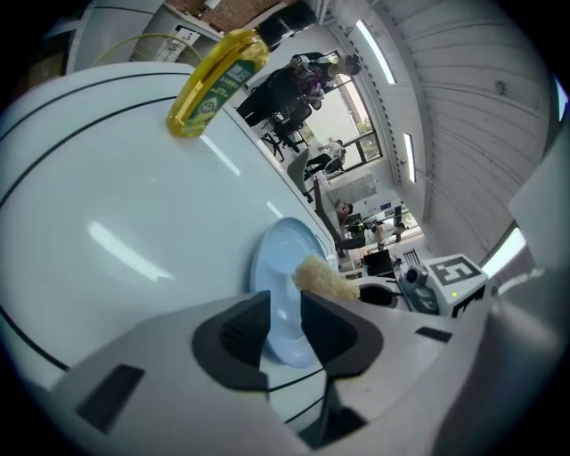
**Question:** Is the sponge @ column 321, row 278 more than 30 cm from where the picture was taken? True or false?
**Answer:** False

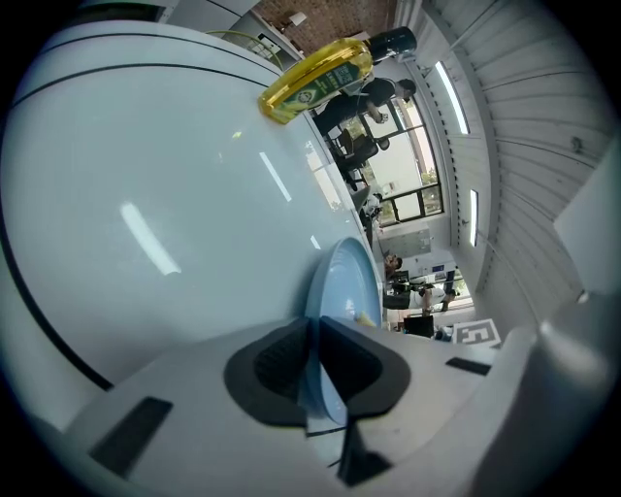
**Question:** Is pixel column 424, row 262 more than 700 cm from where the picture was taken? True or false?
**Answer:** False

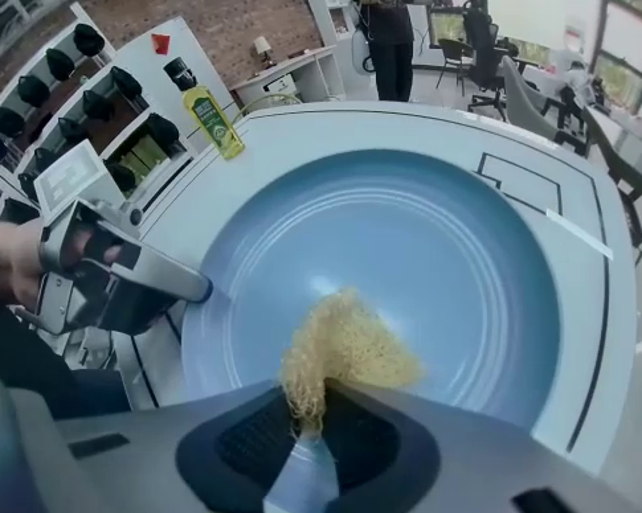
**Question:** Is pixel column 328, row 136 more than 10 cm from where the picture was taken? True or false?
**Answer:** True

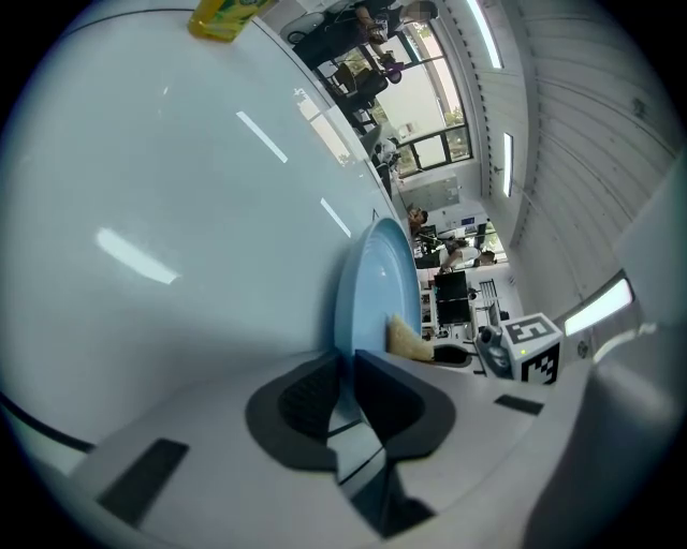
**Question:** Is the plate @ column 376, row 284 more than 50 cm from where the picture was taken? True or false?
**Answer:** False

